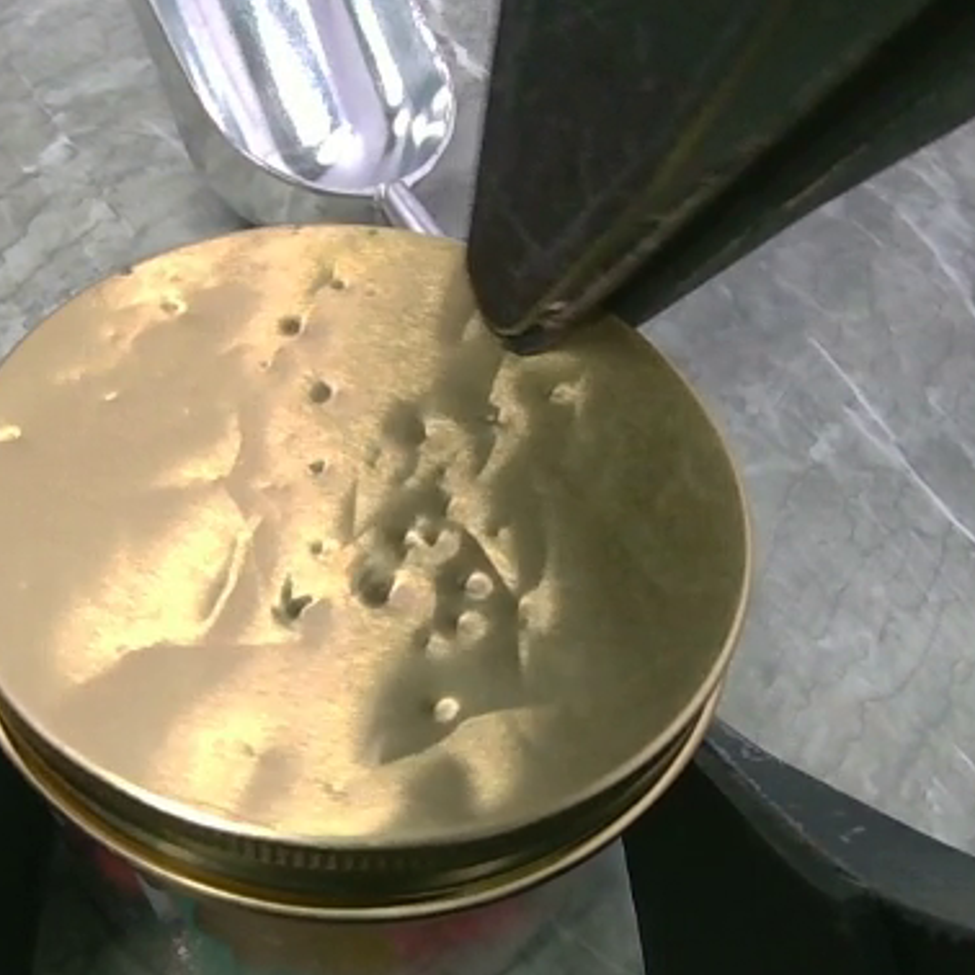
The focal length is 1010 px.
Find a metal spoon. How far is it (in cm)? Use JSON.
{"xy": [300, 63], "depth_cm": 22.5}
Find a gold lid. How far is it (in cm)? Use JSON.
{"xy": [352, 594], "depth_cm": 9.3}
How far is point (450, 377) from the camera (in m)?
0.111
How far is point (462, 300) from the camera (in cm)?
11.9
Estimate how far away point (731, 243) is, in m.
0.113
